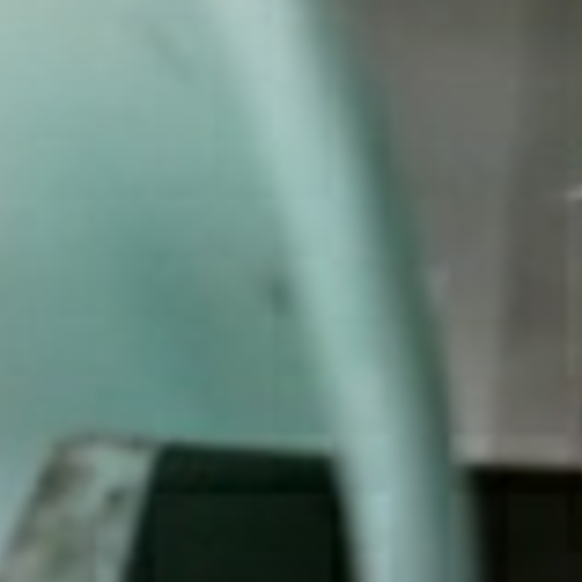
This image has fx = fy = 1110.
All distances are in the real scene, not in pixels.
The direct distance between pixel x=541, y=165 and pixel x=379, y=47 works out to 3.4 cm.
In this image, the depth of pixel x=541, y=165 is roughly 19.4 cm.
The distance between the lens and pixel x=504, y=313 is 20.7 cm.
